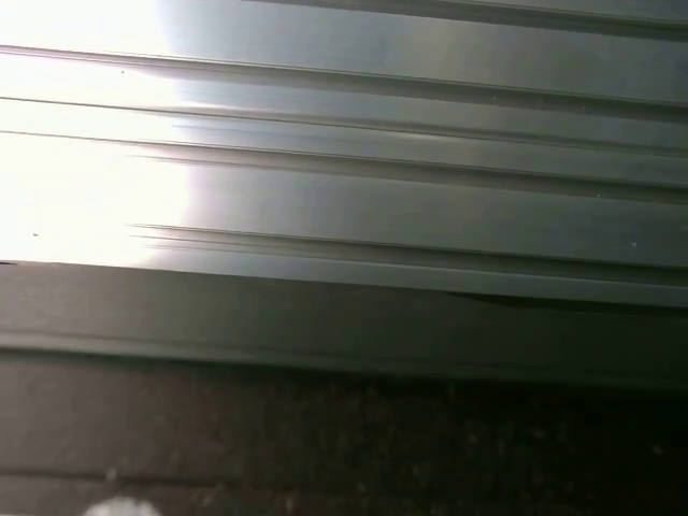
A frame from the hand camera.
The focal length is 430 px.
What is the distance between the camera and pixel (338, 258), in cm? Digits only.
21.5
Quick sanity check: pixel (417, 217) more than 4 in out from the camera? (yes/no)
yes
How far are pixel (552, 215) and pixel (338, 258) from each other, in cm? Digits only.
11.1
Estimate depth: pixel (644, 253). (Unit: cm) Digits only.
22.0
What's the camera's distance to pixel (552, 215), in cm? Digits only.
21.5
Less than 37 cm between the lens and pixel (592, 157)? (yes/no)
yes
